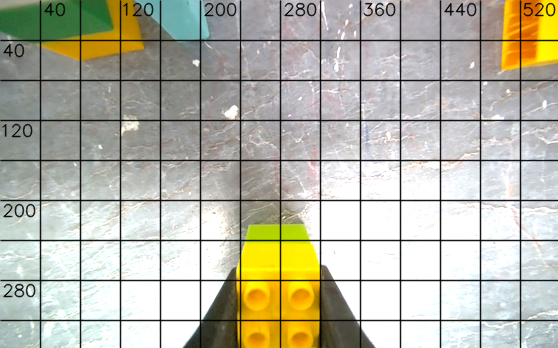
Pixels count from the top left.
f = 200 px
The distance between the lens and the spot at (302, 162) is eleven centimetres.
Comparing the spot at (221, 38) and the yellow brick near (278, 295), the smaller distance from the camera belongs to the yellow brick near (278, 295).
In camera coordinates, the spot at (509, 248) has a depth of twelve centimetres.
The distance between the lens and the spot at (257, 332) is seven centimetres.
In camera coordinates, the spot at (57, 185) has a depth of ten centimetres.
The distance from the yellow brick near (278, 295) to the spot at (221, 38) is eleven centimetres.
